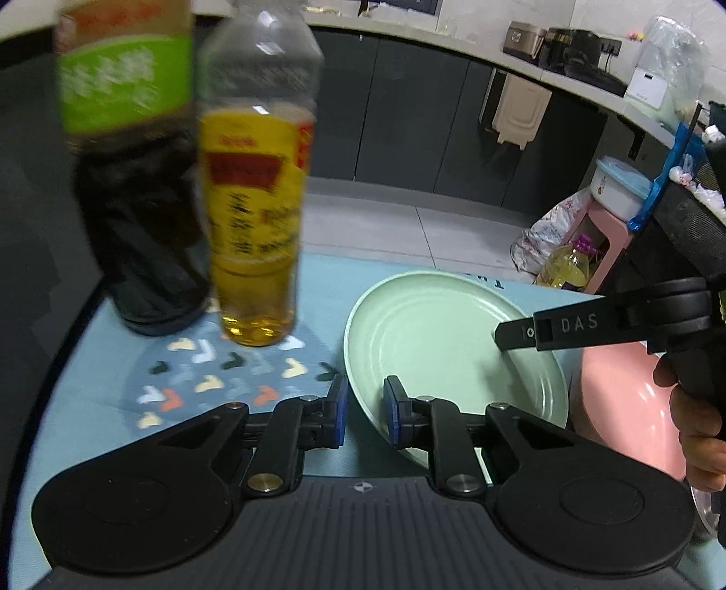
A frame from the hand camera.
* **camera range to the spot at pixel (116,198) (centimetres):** 13.9
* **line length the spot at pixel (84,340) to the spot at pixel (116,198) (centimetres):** 12.6
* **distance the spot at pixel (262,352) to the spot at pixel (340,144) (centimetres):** 125.7
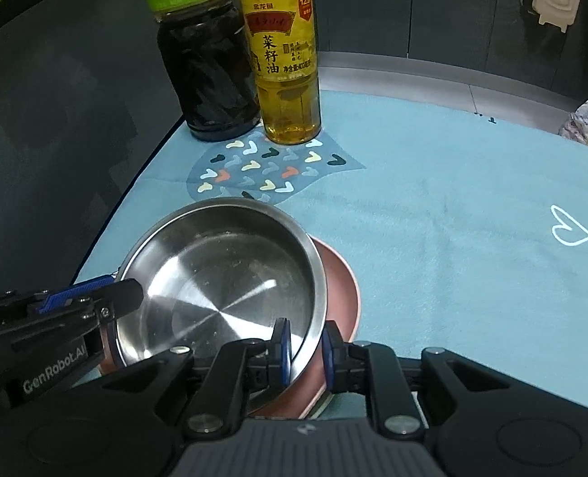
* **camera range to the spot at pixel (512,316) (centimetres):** 19.1
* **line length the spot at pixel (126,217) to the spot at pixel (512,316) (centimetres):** 32.7
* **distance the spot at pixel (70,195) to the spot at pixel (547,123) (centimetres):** 166.4
